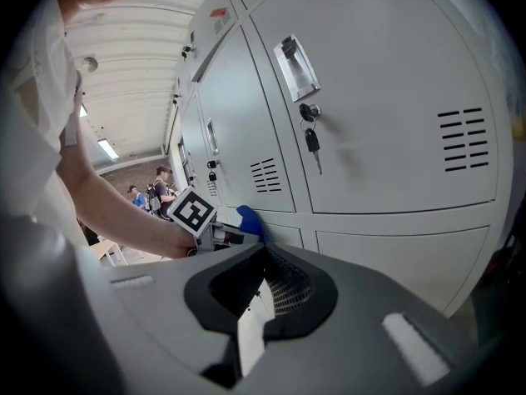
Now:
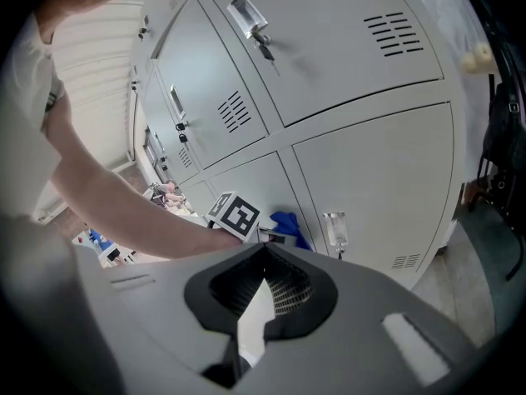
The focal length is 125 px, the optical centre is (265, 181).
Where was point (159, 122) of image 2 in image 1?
[193, 143]
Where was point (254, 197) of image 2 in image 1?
hidden
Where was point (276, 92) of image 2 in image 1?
[313, 178]
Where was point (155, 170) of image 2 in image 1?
[184, 170]
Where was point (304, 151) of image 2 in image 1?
[327, 240]
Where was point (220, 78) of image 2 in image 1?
[256, 136]
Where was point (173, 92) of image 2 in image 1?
[210, 125]
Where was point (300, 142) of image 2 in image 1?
[324, 232]
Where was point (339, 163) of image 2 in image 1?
[357, 261]
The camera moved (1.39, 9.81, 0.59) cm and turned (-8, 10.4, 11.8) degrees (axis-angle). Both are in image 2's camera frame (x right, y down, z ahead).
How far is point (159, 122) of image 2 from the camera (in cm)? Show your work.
Same point in image 1: (193, 143)
Lens distortion: too large to triangulate
Depth ~ 39.1 cm
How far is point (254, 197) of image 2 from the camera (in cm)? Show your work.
Same point in image 1: hidden, so can't triangulate
Depth ~ 31.6 cm
